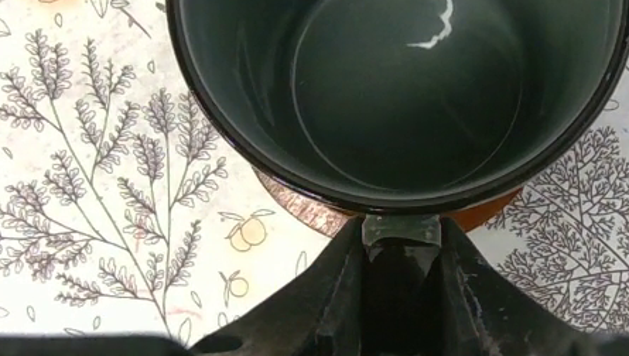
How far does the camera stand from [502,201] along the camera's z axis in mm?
204

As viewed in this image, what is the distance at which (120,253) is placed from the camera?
23.1 centimetres

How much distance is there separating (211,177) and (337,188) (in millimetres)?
115

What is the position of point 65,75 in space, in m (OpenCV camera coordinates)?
(-0.087, -0.037, 0.231)

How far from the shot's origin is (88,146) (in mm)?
231

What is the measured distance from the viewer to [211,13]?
127mm

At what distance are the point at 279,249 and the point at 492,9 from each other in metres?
0.115

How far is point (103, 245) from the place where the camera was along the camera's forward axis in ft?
0.759

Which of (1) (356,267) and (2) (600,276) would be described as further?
(2) (600,276)

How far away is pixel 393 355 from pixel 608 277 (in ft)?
0.412

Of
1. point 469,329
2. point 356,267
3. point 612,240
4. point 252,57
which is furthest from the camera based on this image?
point 612,240

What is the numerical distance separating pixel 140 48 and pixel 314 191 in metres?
0.137

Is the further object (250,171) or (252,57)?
(250,171)

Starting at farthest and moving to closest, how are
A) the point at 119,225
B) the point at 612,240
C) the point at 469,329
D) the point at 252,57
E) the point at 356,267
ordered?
the point at 119,225
the point at 612,240
the point at 252,57
the point at 356,267
the point at 469,329

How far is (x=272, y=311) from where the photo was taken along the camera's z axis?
0.091m

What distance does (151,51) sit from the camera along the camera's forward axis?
225 mm

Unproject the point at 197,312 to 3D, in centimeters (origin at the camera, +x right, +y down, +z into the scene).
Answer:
(-4.1, 4.8, 22.7)

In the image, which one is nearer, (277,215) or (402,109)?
(402,109)

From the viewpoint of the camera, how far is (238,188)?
0.223 m

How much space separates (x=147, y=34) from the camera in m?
0.225

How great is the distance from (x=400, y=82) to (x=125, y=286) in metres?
0.133

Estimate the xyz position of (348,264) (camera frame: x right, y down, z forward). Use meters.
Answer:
(0.006, 0.015, 0.109)
